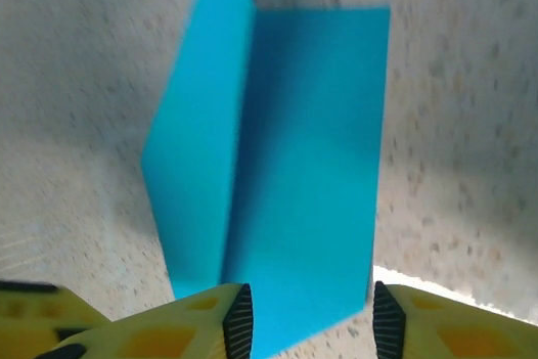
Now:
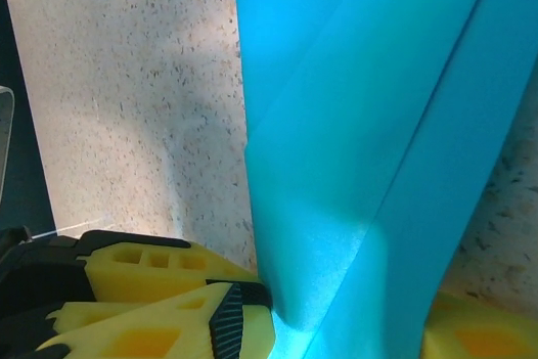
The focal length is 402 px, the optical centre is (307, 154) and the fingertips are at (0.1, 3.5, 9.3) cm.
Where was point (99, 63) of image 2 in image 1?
[48, 76]
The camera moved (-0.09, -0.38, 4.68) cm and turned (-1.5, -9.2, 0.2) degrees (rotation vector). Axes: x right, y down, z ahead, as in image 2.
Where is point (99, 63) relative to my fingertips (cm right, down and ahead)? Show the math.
In image 1: (48, 76)
Lens distortion: small
Without the rotation = (48, 76) rotated by (1.5, 9.2, -0.2) degrees = (130, 73)
Parallax in x = 130 - 99 = 31 px
Pixels from centre = 130 - 307 = -177 px
Depth = (focal length * move right - pixels from centre * move ahead) / parallax = (402 * (-0.09) - (-177) * 4.68) / 31 = (-36.18 - (-828.36)) / 31 = 792.18 / 31 = 25.6 cm
Right of the camera = (x - centre x) * depth / focal length = (99 - 307) * 25.6 / 402 = -13.2 cm
Down from the camera = (y - centre y) * depth / focal length = (63 - 154) * 25.6 / 402 = -5.8 cm
From the fingertips = (right, down, depth) - fingertips = (-13.2, -5.8, 25.6) - (0.1, 3.5, 9.3) = (-13.3, -9.3, 16.3) cm
Is that point where the fingertips would close? no
